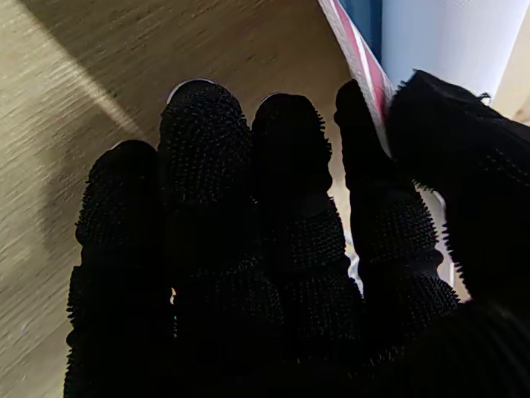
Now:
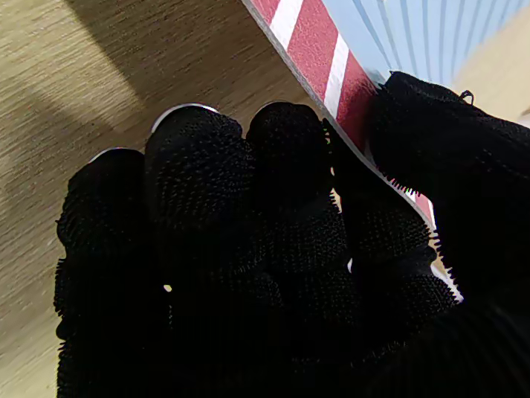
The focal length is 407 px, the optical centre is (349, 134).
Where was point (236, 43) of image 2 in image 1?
hidden
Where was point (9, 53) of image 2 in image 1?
out of view
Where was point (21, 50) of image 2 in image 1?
out of view
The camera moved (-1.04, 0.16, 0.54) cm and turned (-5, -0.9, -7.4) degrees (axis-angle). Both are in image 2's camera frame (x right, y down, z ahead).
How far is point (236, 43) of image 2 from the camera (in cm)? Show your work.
Same point in image 1: hidden, so can't triangulate
Estimated depth ≈ 10.9 cm
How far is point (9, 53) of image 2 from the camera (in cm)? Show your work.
Same point in image 1: out of view, so can't triangulate
Estimated depth ≈ 7.2 cm
